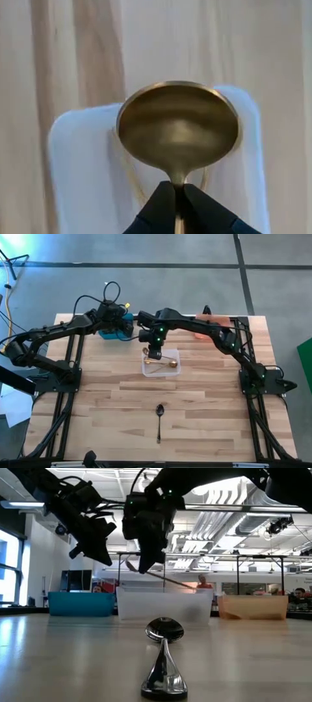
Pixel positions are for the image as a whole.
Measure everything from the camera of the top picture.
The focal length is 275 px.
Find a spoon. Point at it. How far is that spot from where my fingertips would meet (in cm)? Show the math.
Where the fingertips would meet: at (184, 193), depth: about 10.9 cm
Spoon: at (177, 125), depth: about 10.4 cm
Forward = object depth - fingertip depth = 10.4 - 10.9 = -0.5 cm
Right of the fingertips: about -0.3 cm
Down from the fingertips: about -2.7 cm
Straight-line distance = sqrt(forward^2 + right^2 + down^2) = sqrt((-0.5)^2 + (-0.3)^2 + (-2.7)^2) = 2.8 cm
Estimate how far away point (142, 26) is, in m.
0.220
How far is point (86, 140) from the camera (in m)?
0.242
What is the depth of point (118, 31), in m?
0.226
